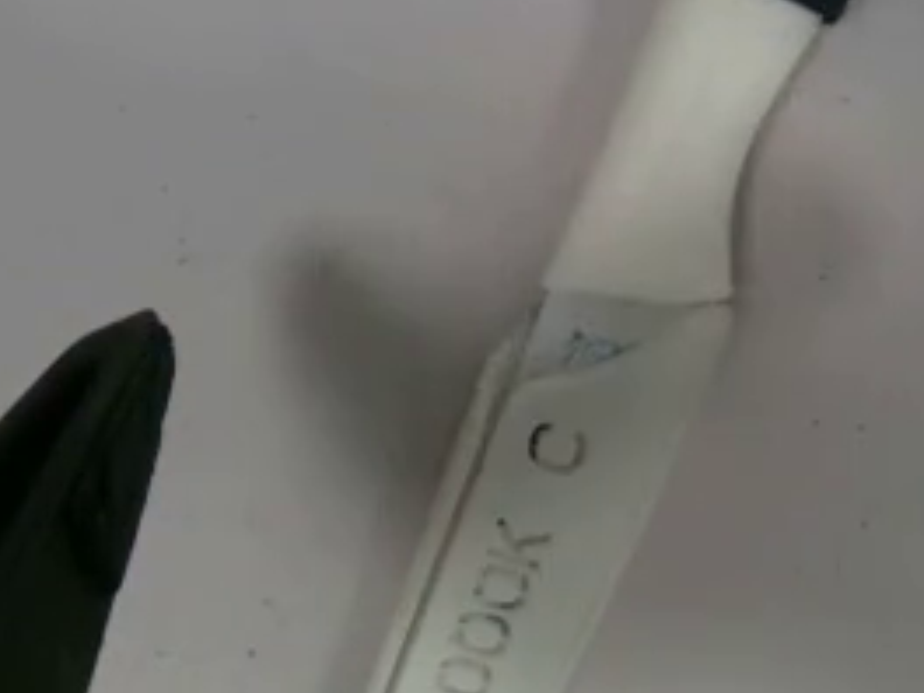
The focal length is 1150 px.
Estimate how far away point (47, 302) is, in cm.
13.9
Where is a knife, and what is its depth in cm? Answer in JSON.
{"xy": [596, 372], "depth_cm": 13.9}
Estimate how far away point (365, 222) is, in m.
0.14
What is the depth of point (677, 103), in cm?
13.2
